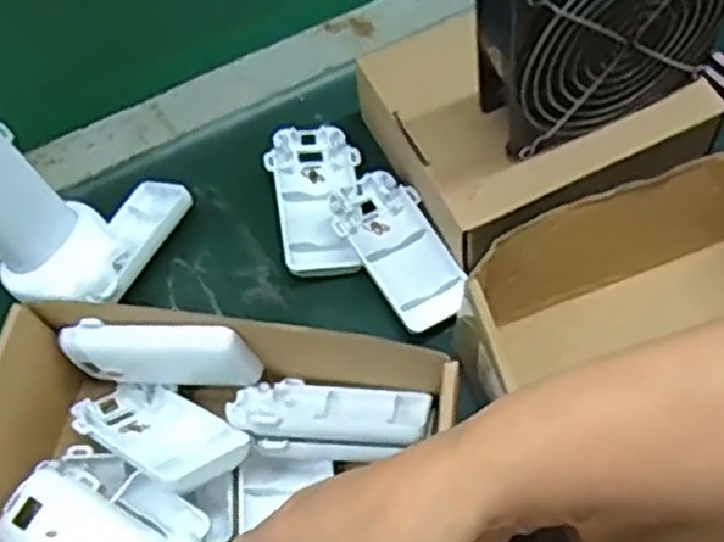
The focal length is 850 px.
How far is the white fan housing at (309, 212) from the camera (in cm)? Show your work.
Edge pixels: (309, 129), (322, 276)
Actual size: about 8.5 cm
Size in the image = sqrt((322 - 309)^2 + (276 - 129)^2) = 148 px
Distance from the camera = focal length * actual size / size in the image = 850 * 8.5 / 148 = 48.8 cm
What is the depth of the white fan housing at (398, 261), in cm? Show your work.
Edge pixels: (357, 181), (442, 322)
Actual size: about 9.1 cm
Size in the image = sqrt((442 - 357)^2 + (322 - 181)^2) = 165 px
Distance from the camera = focal length * actual size / size in the image = 850 * 9.1 / 165 = 46.9 cm
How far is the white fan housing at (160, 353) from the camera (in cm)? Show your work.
Edge pixels: (61, 350), (260, 359)
Actual size: about 9.7 cm
Size in the image = sqrt((260 - 61)^2 + (359 - 350)^2) = 199 px
Distance from the camera = focal length * actual size / size in the image = 850 * 9.7 / 199 = 41.4 cm
